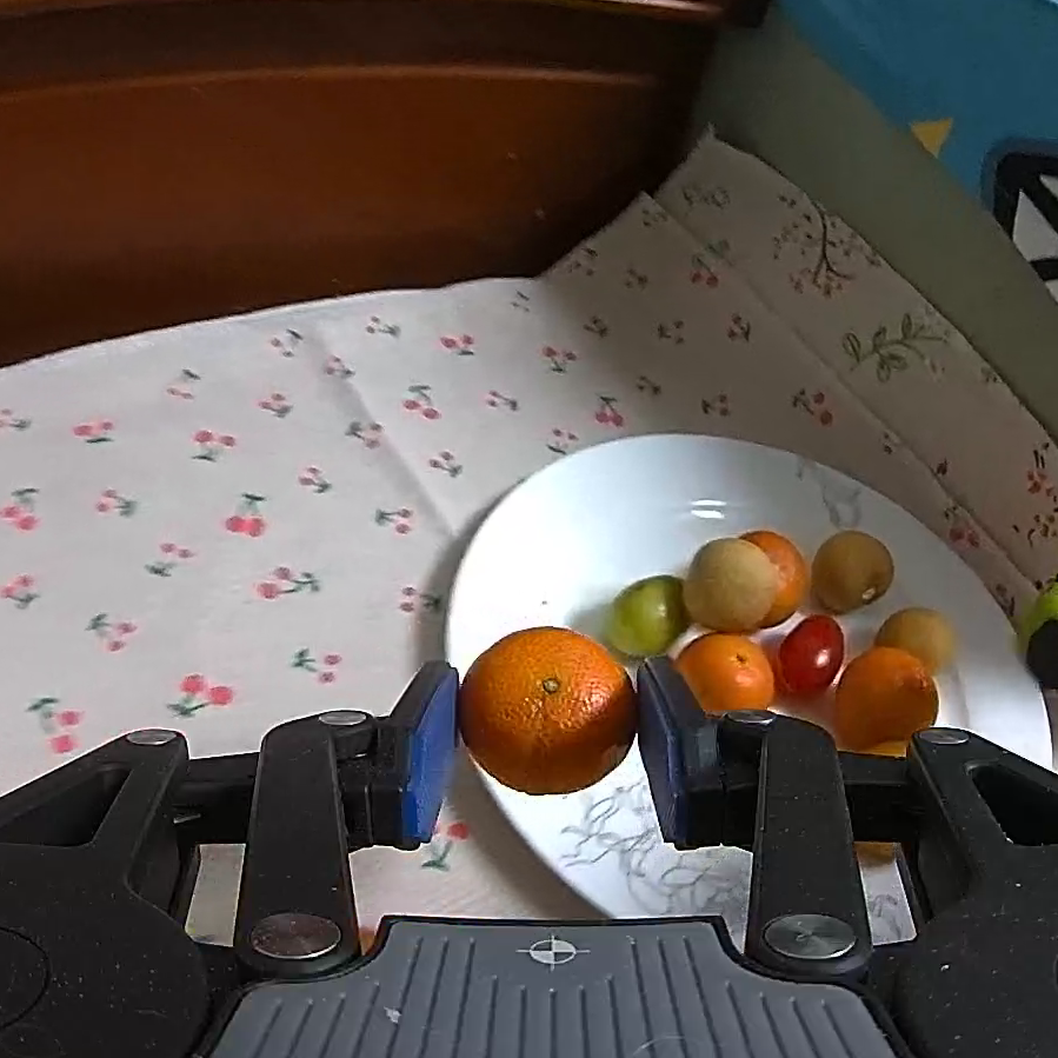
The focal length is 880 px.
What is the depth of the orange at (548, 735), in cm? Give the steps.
Actual size ~ 2.8 cm
Edges: (543, 626), (551, 794)
Apparent size = sqrt((551 - 543)**2 + (794 - 626)**2) = 168 px
Depth = focal length * actual size / apparent size = 880 * 2.8 / 168 = 14.7 cm
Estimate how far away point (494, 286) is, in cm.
37.8
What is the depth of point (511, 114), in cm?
35.1
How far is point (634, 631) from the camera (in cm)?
25.0
